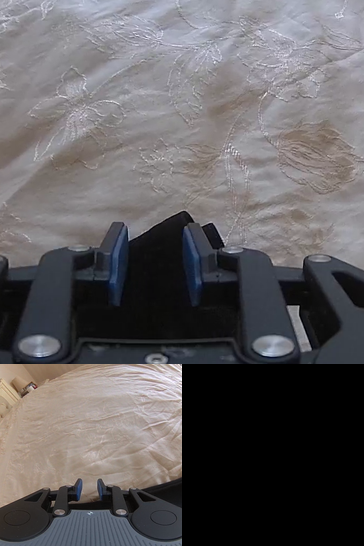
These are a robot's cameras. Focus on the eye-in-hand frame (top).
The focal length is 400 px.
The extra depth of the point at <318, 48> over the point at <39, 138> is 5 centimetres.
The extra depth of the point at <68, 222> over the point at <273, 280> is 15 centimetres.
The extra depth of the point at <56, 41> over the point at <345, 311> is 23 centimetres.
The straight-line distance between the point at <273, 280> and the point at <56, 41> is 28 centimetres.
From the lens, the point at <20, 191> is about 24 centimetres away.
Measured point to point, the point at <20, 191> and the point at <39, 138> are 4 centimetres apart.
